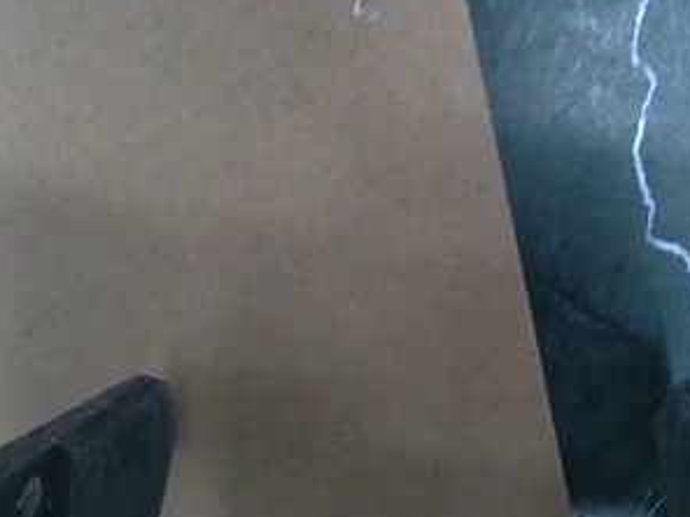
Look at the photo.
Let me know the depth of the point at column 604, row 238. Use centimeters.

14.9

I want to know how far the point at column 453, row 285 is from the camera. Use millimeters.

153

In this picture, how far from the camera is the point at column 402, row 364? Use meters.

0.156

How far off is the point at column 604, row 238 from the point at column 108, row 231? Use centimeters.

7.4

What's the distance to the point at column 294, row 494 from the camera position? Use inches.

6.4

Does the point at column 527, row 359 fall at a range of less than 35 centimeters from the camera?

yes

